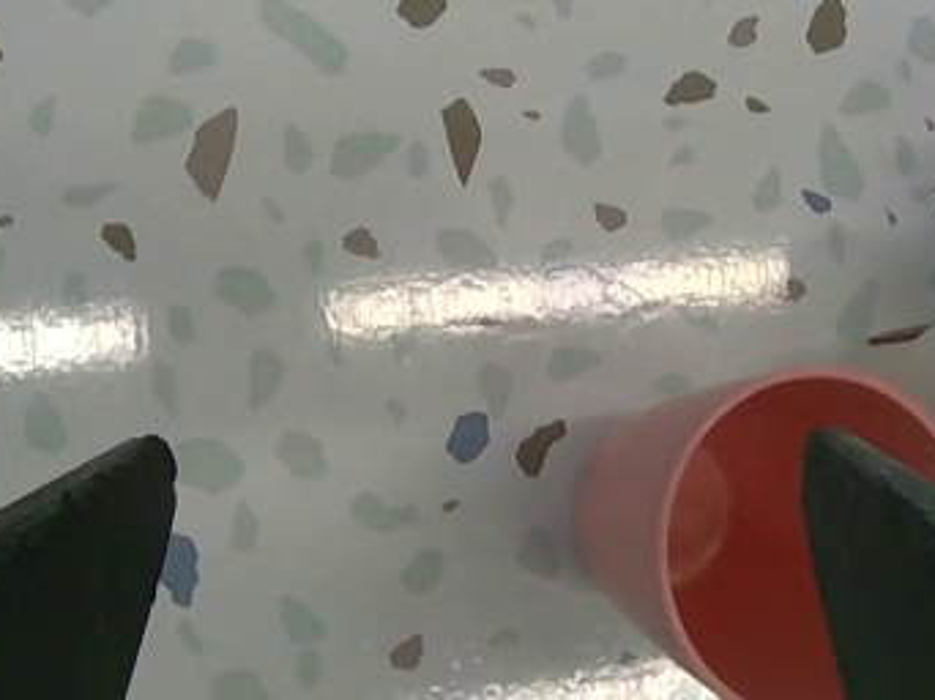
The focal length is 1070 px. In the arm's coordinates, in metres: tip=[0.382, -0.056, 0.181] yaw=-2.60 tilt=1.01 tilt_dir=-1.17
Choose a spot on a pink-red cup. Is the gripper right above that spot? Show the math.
Pink-red cup: pixel (750, 537)
Where the gripper would land: (380, 441)
Gap right in the picture ~ 0.109 m
Gap up in the picture ~ -0.028 m
Picture right, in the arm's axes = (cos(yaw), sin(yaw)) = (cos(-2.60), sin(-2.60)) = (-0.857, -0.516)
Picture up, in the arm's axes = (-sin(yaw), cos(yaw)) = (0.516, -0.857)
Move = gap right * picture right + gap up * picture up = 0.109 * (-0.857, -0.516) + (-0.028) * (0.516, -0.857) = (-0.108, -0.032) m
Goal = tip + move = (0.382, -0.056) + (-0.108, -0.032) = (0.274, -0.088) m
Distance to move = sqrt((-0.108)**2 + (-0.032)**2) = 0.113 m
Lined up (within 0.02 m)? 0.113 >= 0.02, so no
